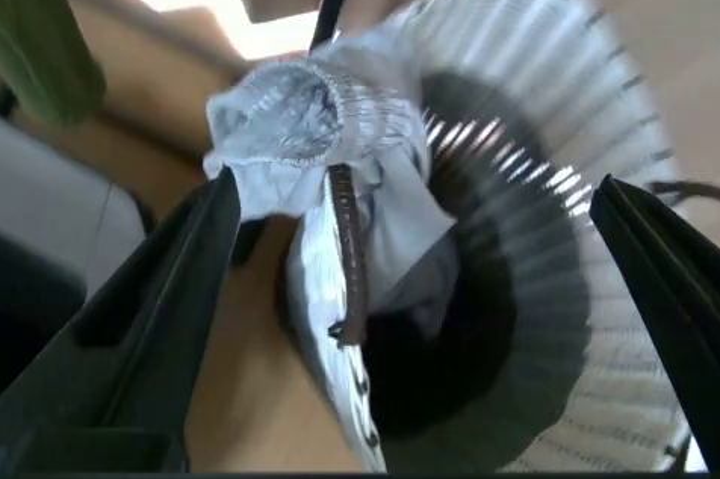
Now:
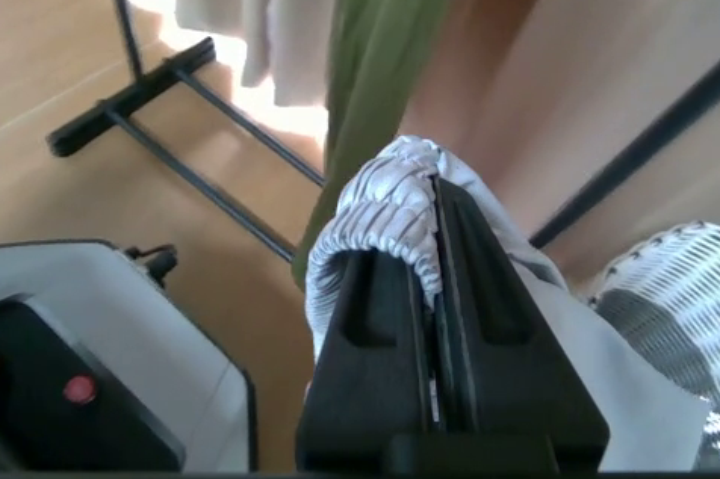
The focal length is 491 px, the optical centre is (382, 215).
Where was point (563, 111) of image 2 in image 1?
out of view
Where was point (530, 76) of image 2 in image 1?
out of view
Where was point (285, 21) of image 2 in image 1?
out of view
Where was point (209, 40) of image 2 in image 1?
out of view
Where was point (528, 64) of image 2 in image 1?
out of view
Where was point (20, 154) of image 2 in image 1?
out of view
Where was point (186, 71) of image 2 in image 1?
out of view
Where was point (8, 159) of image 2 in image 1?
out of view
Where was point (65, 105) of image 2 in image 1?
out of view
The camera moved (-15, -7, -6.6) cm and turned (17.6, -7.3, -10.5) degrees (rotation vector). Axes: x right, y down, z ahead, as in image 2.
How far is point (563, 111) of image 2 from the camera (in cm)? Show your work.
Match in image 1: out of view, so can't triangulate
Estimated depth ≈ 66.2 cm
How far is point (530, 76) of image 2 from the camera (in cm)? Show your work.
Match in image 1: out of view, so can't triangulate
Estimated depth ≈ 63.3 cm
